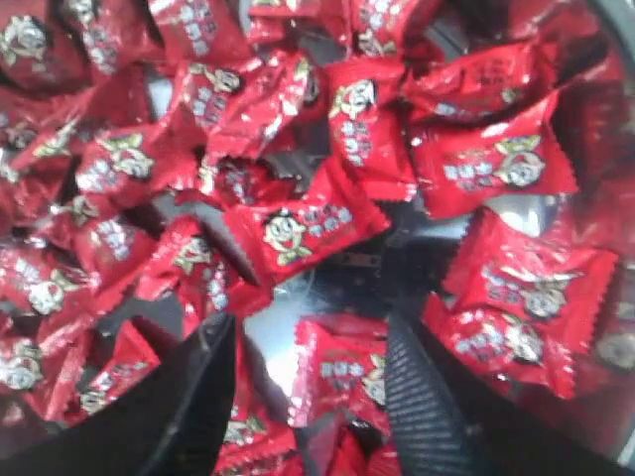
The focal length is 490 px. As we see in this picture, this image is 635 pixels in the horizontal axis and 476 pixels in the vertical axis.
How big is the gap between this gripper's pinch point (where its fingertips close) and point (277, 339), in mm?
48

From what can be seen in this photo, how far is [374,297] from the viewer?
0.521ft

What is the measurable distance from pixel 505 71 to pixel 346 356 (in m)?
0.093

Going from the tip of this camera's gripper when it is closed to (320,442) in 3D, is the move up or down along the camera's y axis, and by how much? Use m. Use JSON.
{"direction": "down", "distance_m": 0.045}

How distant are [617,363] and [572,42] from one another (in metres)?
0.083

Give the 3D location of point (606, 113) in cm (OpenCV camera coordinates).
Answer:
(7.1, -2.5, 12.0)

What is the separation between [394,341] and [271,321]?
66 mm

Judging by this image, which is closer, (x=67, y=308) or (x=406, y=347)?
(x=406, y=347)

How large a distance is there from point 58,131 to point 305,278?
0.281 ft

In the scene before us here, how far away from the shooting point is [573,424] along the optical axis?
0.134 m

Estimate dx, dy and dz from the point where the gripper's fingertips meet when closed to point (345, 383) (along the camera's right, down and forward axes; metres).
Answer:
(0.010, 0.020, 0.032)

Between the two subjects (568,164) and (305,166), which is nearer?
(568,164)

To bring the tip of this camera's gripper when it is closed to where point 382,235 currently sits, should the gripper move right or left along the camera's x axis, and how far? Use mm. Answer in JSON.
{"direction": "right", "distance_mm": 22}

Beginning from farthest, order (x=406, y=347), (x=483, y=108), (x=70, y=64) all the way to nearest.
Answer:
(x=70, y=64) > (x=483, y=108) > (x=406, y=347)

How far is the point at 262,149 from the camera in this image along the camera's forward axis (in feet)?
0.435

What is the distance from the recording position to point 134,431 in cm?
6.8

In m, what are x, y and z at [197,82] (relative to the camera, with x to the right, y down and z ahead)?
(-0.032, -0.036, 0.133)

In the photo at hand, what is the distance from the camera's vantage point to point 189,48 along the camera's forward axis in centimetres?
14.1

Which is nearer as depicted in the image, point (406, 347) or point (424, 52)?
point (406, 347)

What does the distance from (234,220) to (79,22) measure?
0.069m

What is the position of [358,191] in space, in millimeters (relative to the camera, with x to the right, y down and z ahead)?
(13, -7, 144)

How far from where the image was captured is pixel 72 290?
0.155 m

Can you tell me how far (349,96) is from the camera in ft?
0.438

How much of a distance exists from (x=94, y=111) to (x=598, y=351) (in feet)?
0.514

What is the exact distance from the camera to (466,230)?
15.0cm

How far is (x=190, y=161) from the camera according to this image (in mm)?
142

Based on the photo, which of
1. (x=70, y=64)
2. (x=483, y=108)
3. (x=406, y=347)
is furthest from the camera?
(x=70, y=64)
